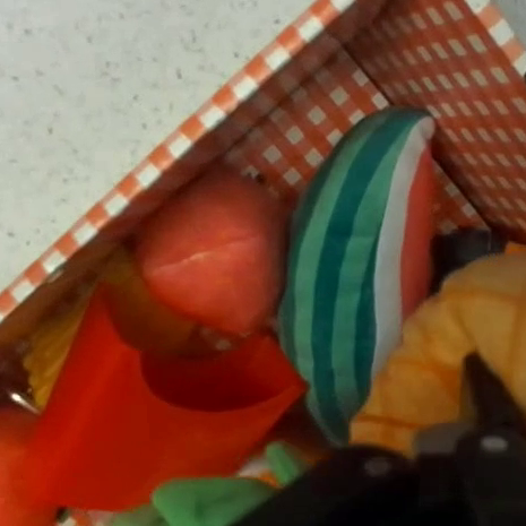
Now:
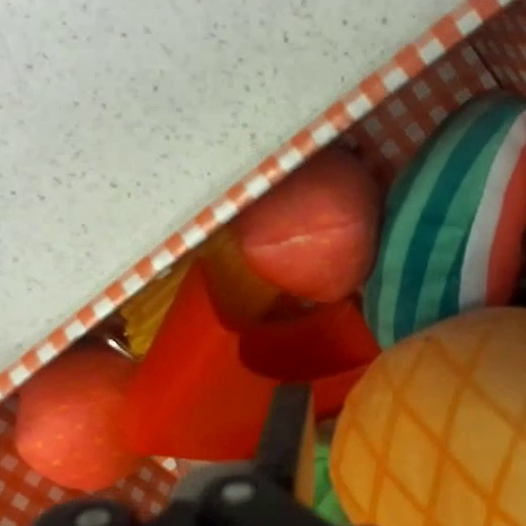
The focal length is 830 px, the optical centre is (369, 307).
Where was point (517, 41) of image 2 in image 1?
[400, 47]
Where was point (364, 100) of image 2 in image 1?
[250, 81]
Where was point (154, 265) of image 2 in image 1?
[45, 268]
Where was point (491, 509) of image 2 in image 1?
hidden
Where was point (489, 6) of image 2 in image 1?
out of view
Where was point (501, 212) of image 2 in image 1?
[403, 214]
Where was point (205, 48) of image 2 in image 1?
[98, 87]
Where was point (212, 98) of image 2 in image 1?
[108, 138]
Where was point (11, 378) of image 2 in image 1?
out of view
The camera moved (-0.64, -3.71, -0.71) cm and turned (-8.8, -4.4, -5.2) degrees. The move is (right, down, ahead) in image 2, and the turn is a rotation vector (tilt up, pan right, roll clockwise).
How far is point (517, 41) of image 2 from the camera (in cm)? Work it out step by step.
Match in image 1: (400, 47)
Lens distortion: small
With the camera's turn undone = (400, 47) rotated by (8.8, 4.4, 5.2) degrees = (499, -96)
Shift in y = -96 - 41 = -137 px
Pixels from centre = -96 - 307 = -403 px
Depth = (focal length × move down - pixels from centre × move ahead) / shift = (830 × (-3.71) - (-403) × (-0.71)) / (-137) = (-3079.3 - 286.13) / (-137) = -3365.43 / (-137) = 24.6 cm
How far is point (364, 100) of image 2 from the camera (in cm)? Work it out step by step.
Match in image 1: (250, 81)
Lens distortion: small
With the camera's turn undone = (250, 81) rotated by (8.8, 4.4, 5.2) degrees = (338, -68)
Shift in y = -68 - 100 = -168 px
Pixels from centre = -68 - 307 = -375 px
Depth = (focal length × move down - pixels from centre × move ahead) / shift = (830 × (-3.71) - (-375) × (-0.71)) / (-168) = (-3079.3 - 266.25) / (-168) = -3345.55 / (-168) = 19.9 cm
